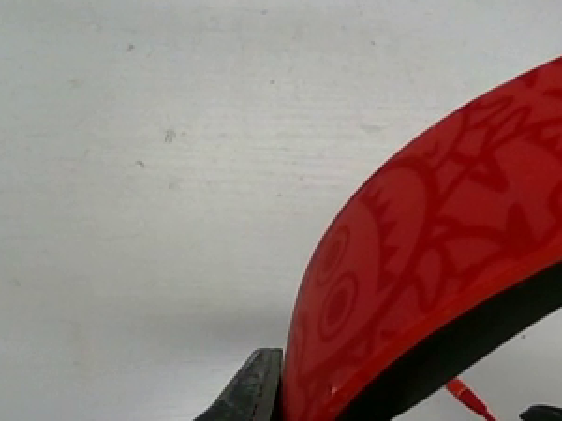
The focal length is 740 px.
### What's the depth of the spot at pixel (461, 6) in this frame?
That's 39.8 cm.

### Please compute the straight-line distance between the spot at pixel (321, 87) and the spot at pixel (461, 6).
About 9.0 cm apart.

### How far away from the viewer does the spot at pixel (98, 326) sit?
Approximately 35.4 cm.

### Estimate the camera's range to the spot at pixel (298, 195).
It's about 37.5 cm away.

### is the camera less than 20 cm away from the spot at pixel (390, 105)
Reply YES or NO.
NO

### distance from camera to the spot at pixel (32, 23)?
35.9 cm from the camera.

